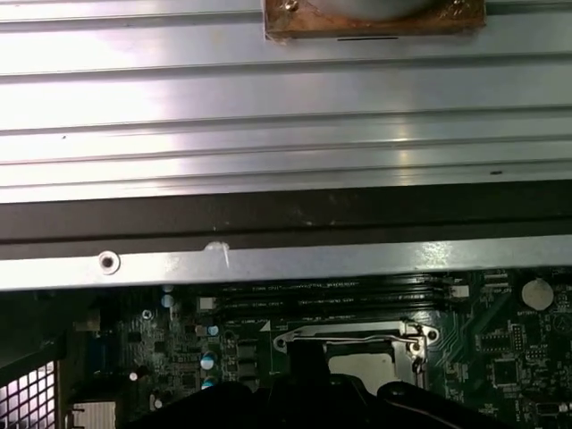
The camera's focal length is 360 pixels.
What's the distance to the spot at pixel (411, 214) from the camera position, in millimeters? Estimated at 74 mm.
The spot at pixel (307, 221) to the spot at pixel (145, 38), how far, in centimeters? They're about 24.3 cm apart.
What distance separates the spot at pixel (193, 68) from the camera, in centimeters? It's roughly 25.1 cm from the lens.
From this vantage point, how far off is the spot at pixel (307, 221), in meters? Close to 0.073 m.
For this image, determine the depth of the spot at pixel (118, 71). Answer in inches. That's 9.8 in.
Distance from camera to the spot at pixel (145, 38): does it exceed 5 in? yes
